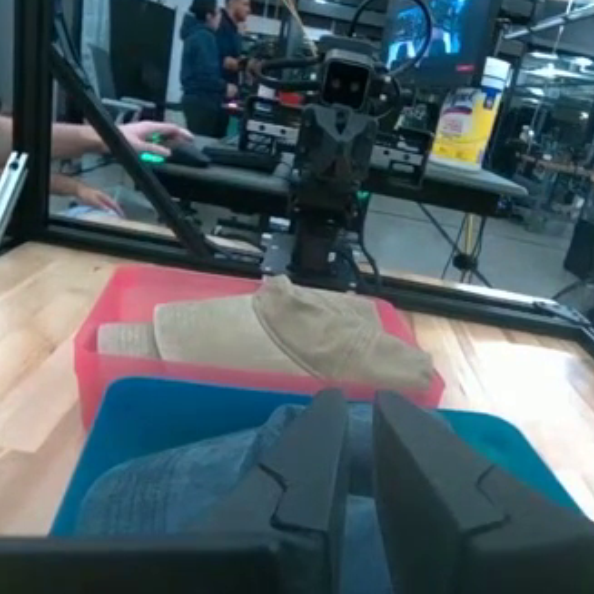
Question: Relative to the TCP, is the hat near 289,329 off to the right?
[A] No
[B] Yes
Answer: [A] No

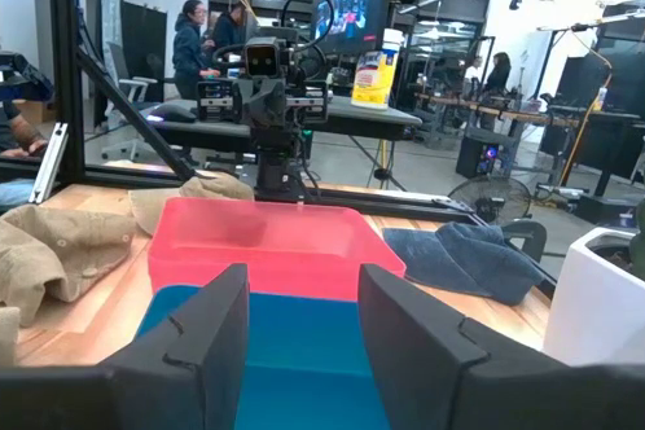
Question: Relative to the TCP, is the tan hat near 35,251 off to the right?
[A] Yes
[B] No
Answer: [B] No

